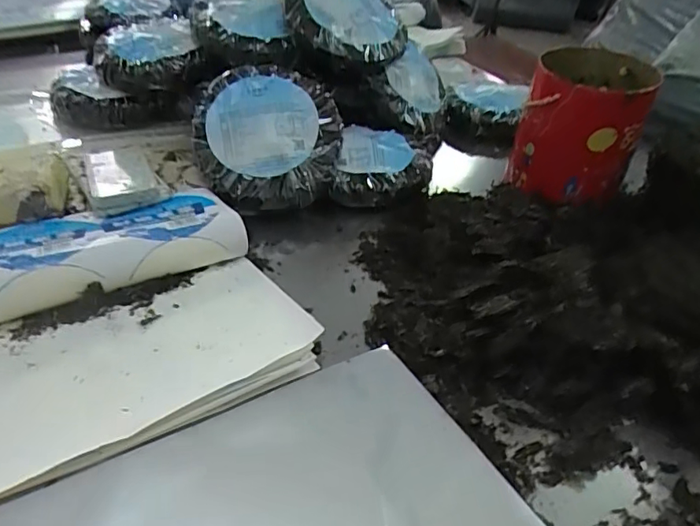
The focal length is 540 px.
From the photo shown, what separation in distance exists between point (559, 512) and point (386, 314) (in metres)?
0.254

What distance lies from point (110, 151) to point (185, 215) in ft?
0.694

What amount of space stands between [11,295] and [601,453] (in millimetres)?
580

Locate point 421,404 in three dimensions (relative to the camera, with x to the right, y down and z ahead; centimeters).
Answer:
(6.8, 13.4, 51.5)

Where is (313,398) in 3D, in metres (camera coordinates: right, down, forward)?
(-0.035, 0.131, 0.519)

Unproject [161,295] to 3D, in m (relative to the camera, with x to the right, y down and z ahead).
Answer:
(-0.208, 0.036, 0.587)

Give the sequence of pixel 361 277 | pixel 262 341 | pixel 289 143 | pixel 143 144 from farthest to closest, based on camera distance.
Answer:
pixel 143 144 → pixel 289 143 → pixel 361 277 → pixel 262 341

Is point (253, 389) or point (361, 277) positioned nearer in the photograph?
point (253, 389)

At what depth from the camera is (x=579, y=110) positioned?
70.2 cm

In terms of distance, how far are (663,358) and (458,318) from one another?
0.191m

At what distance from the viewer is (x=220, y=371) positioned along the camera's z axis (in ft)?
1.646

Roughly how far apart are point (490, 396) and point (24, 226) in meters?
0.548

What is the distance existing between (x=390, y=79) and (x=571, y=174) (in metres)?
0.327

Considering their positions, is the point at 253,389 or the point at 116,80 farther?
the point at 116,80

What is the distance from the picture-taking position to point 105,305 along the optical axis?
1.856ft

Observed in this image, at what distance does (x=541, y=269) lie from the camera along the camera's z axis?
2.018 feet

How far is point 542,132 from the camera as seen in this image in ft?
2.464

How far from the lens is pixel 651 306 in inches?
22.71

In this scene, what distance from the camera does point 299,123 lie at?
2.429 feet

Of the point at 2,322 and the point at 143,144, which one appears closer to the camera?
the point at 2,322

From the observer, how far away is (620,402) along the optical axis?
50.7cm

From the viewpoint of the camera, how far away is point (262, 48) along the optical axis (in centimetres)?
79.3

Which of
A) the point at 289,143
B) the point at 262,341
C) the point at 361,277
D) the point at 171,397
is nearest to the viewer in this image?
the point at 171,397
